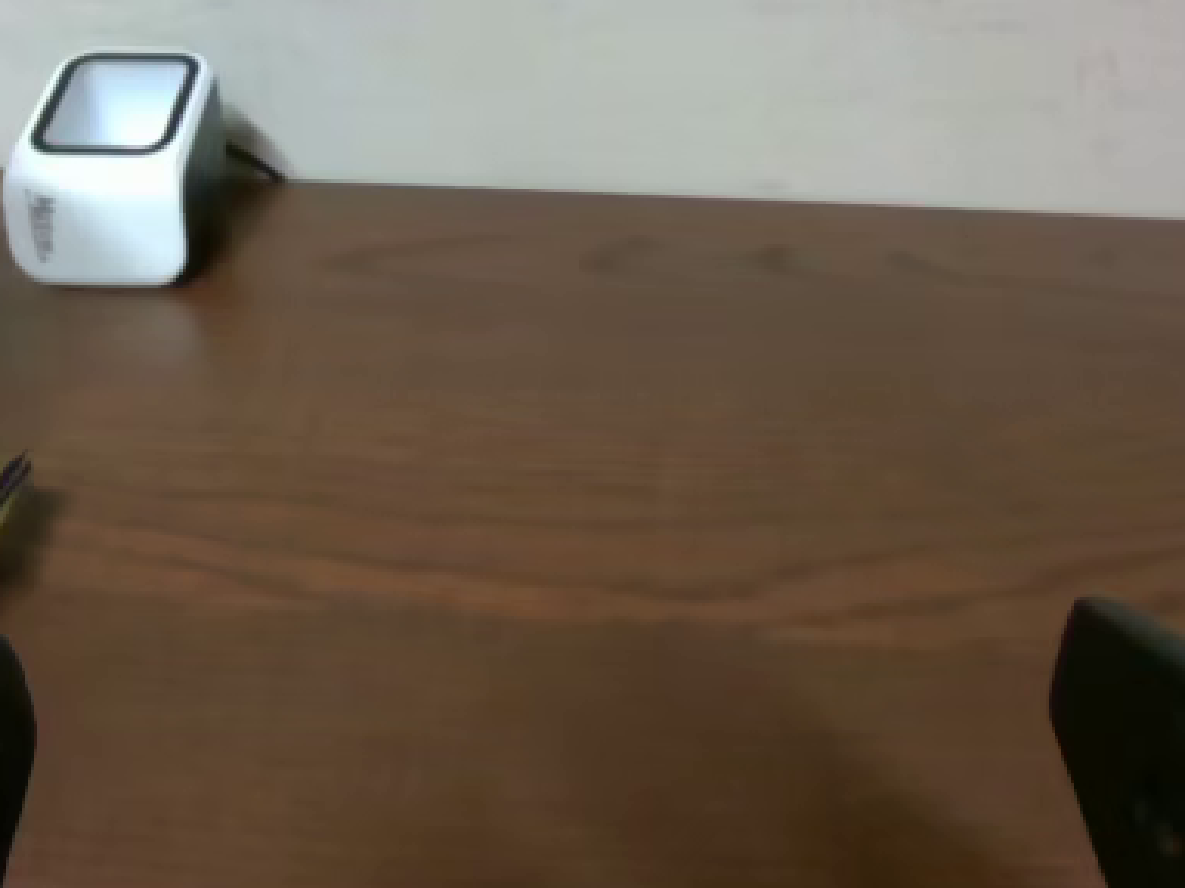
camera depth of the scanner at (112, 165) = 46.9 cm
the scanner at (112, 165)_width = 11.1 cm
